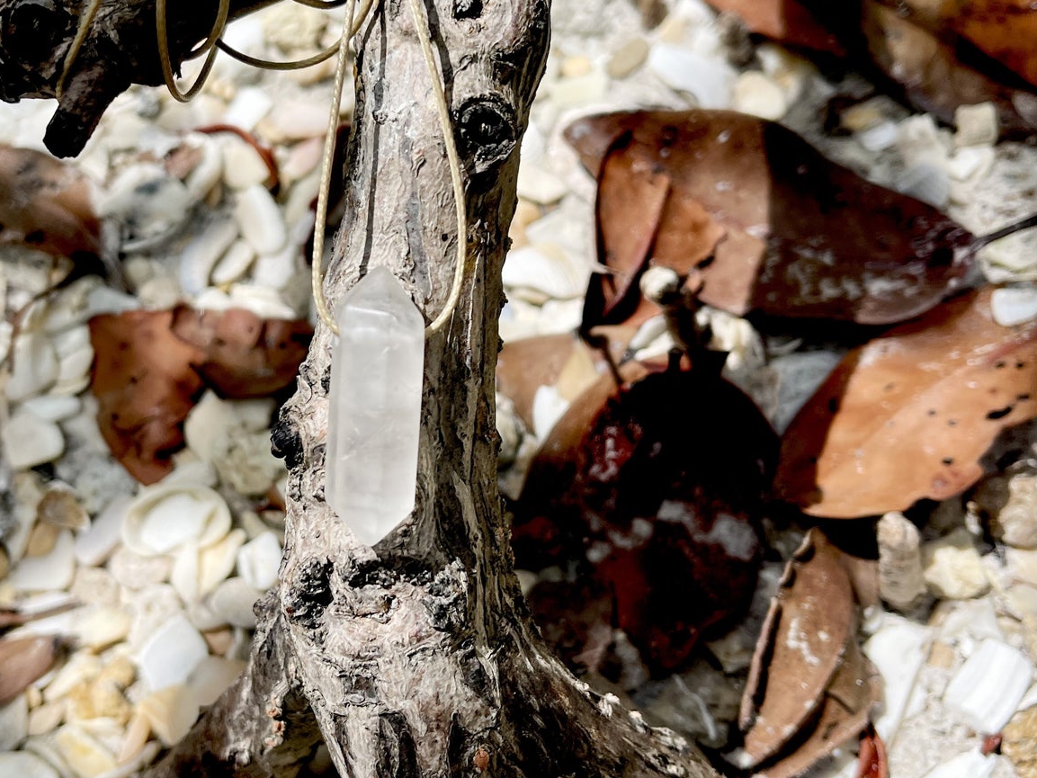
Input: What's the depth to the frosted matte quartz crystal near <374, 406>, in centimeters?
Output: From where the picture was taken, the frosted matte quartz crystal near <374, 406> is about 23 cm away.
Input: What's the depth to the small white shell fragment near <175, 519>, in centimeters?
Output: From where the picture was taken, the small white shell fragment near <175, 519> is about 33 cm away.
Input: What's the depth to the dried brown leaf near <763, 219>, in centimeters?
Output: From where the picture was taken, the dried brown leaf near <763, 219> is about 33 cm away.
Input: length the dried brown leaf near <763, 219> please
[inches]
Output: Measured along its longest side, the dried brown leaf near <763, 219> is about 3 in.
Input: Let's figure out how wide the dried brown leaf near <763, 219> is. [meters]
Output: To fit around the dried brown leaf near <763, 219>, the fingers should spread 0.04 m.
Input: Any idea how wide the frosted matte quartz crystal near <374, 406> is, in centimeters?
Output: The estimated width of the frosted matte quartz crystal near <374, 406> is 1 cm.
